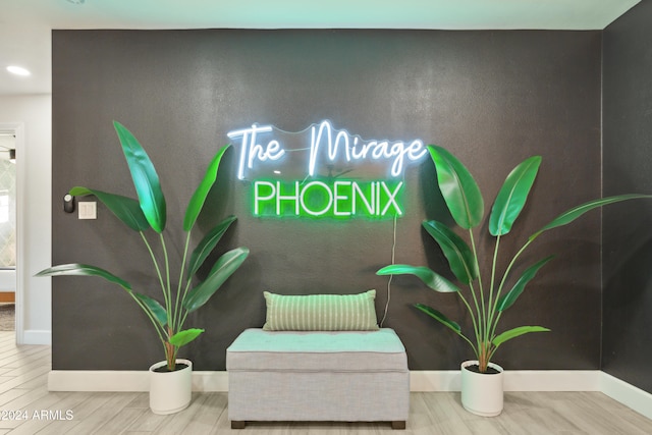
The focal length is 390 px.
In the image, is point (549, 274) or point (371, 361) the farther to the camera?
point (549, 274)

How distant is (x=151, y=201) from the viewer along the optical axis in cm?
236

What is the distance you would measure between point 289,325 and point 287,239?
0.59 m

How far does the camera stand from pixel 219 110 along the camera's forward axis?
2787 mm

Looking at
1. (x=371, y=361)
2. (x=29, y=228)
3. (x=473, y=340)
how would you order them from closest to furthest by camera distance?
(x=371, y=361), (x=473, y=340), (x=29, y=228)

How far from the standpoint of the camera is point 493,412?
2.33 metres

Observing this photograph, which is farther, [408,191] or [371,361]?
[408,191]

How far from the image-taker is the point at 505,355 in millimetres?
2758

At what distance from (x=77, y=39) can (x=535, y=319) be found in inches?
150

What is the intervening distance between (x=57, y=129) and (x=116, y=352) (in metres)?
1.63

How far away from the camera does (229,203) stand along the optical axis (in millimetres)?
2766

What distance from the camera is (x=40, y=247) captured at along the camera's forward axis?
3.92 metres

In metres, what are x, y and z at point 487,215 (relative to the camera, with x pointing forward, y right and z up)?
(2.77, 1.15, 0.01)

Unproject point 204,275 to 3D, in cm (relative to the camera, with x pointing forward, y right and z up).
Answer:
(275, -86, -41)

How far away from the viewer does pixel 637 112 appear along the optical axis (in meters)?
2.47

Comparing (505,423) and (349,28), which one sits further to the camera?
(349,28)

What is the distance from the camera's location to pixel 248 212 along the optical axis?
2.76m

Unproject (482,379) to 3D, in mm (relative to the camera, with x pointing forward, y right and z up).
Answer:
(2348, 943, -976)

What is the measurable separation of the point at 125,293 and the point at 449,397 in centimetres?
234

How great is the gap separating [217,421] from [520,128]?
9.08 feet

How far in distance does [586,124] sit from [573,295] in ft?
4.00

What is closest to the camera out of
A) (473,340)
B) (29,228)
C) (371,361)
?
(371,361)

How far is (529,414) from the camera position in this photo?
2365 mm
